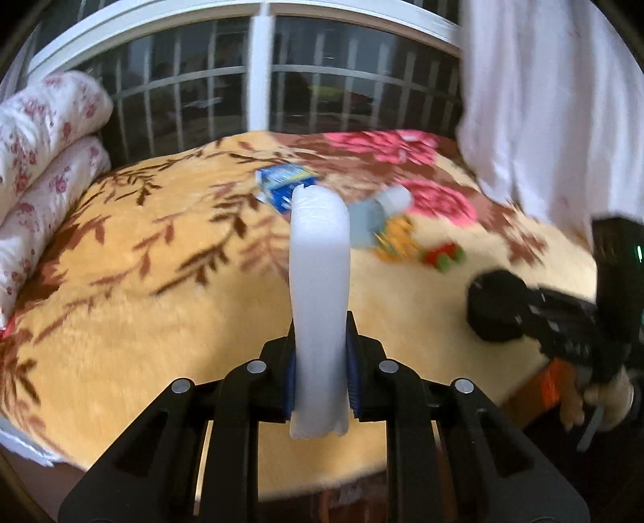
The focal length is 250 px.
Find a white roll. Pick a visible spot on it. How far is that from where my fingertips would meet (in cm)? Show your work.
Where the fingertips would meet: pixel (323, 326), depth ≈ 13.1 cm
White roll: pixel (318, 266), depth ≈ 10.0 cm
Forward = object depth - fingertip depth = 10.0 - 13.1 = -3.1 cm
Right of the fingertips ≈ -0.2 cm
Down from the fingertips ≈ -3.3 cm
Distance = sqrt(forward^2 + right^2 + down^2) = sqrt((-3.1)^2 + (-0.2)^2 + (-3.3)^2) = 4.5 cm
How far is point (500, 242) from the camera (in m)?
0.341
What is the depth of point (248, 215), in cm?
33.2
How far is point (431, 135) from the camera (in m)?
0.708
